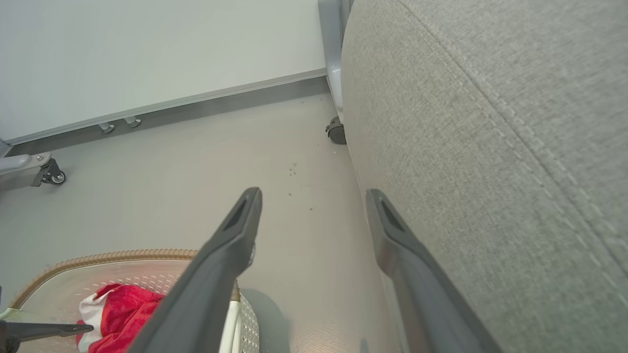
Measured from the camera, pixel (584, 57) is 0.109 m away.
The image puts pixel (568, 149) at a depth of 0.098 m.
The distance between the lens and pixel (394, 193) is 0.187 m.
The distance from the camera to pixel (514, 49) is 0.129 m.
